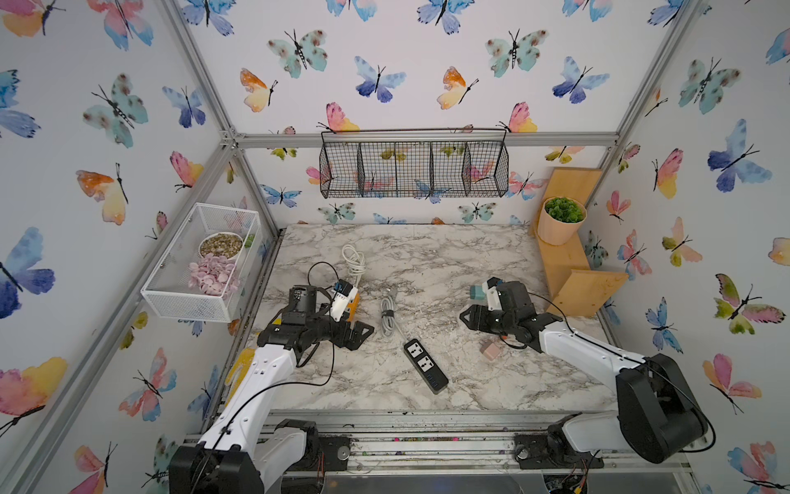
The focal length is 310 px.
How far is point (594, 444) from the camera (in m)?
0.577
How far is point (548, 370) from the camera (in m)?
0.884
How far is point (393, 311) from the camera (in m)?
0.981
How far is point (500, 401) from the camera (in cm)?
83.4
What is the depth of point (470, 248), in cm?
117.7
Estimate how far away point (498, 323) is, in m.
0.759
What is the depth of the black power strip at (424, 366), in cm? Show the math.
True size ~ 16.9 cm
Edges: (404, 342), (445, 390)
Size in pixels = sqrt((445 - 404)**2 + (390 - 342)**2) = 63 px
Depth = focal length * true size / size in pixels = 310 * 16.9 / 63 = 83.2 cm
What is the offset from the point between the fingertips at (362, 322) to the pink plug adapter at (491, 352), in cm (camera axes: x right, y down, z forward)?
36.1, 10.4, 8.9
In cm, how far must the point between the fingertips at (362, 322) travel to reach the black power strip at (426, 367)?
22.3
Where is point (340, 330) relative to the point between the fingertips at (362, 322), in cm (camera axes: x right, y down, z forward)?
-3.7, -0.1, -9.9
